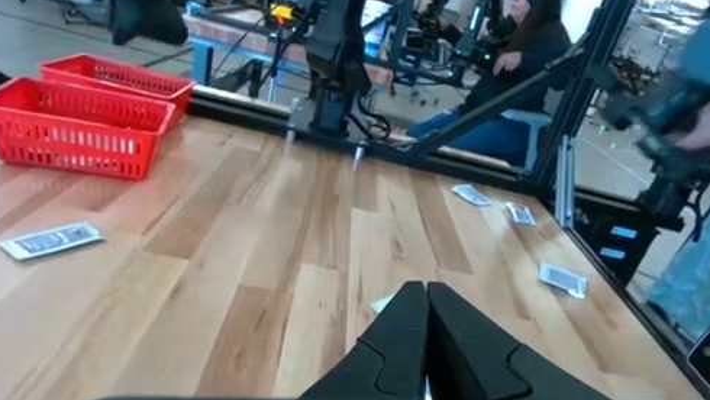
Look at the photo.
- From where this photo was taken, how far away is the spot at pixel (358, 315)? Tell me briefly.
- 385 millimetres from the camera.
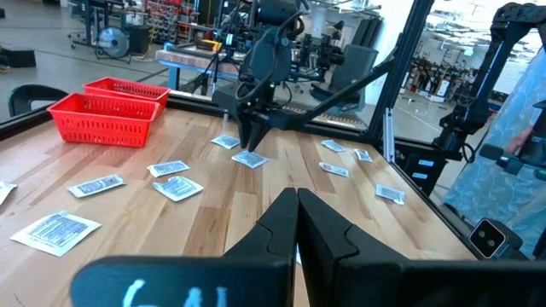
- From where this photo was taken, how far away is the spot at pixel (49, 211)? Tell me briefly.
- 316 millimetres from the camera.
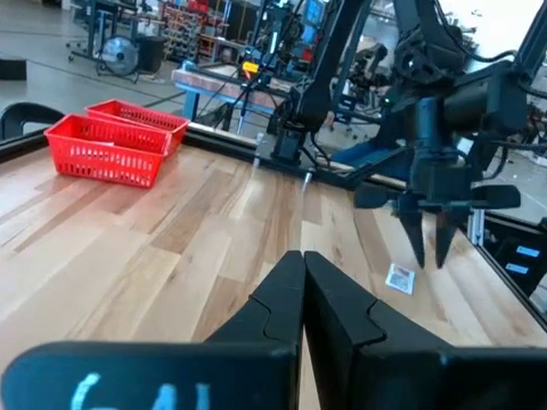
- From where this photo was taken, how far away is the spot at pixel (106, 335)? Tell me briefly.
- 283 millimetres from the camera.
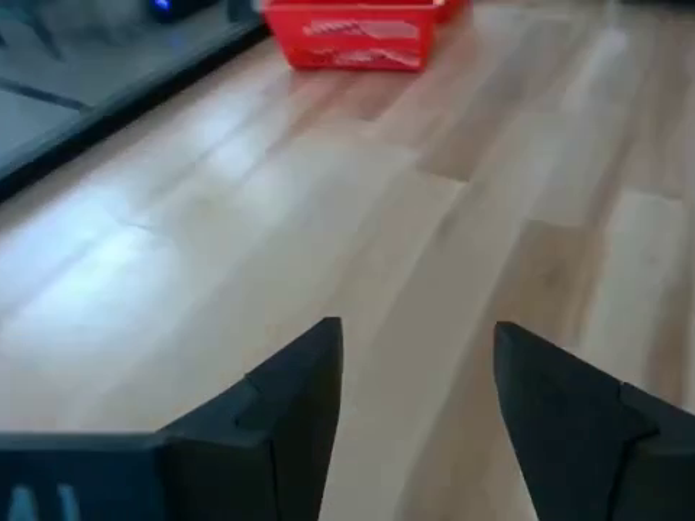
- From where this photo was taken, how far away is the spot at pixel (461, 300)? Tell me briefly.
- 231 millimetres from the camera.
